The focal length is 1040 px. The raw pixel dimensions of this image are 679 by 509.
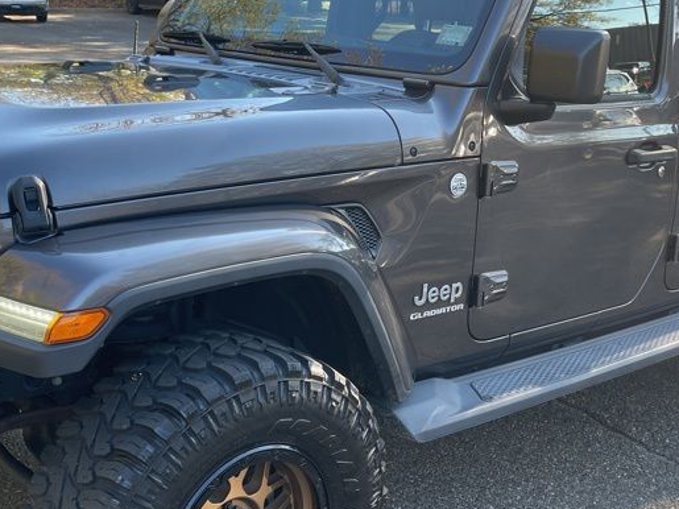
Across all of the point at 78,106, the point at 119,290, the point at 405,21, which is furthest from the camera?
the point at 405,21

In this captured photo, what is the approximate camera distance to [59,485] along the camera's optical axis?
89.8 inches

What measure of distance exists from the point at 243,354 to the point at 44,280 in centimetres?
54

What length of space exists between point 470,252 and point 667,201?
101cm

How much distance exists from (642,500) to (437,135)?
1714 mm

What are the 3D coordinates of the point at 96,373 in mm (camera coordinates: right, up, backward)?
(-618, -304, -2613)

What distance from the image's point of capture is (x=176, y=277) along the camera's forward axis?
226cm

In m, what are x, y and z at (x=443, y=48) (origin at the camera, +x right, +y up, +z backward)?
(0.31, 0.61, -3.12)

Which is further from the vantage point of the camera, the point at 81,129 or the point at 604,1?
the point at 604,1

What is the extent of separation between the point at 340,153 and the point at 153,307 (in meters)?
0.63

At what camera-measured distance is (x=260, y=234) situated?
2440 millimetres

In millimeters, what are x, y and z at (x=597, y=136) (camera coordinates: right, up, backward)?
(825, 377, -3368)

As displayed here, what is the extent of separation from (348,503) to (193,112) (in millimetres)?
1086

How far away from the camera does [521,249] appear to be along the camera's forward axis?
322 cm

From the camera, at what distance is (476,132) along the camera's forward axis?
3007mm

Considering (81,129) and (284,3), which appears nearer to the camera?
(81,129)

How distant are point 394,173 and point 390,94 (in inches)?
13.2

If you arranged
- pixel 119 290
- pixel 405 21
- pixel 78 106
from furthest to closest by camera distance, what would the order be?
1. pixel 405 21
2. pixel 78 106
3. pixel 119 290

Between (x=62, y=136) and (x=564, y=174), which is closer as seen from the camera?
(x=62, y=136)

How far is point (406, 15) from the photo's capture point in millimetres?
3274

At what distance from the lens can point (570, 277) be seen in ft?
11.2

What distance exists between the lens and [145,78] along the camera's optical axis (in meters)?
3.19

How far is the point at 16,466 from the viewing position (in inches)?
107
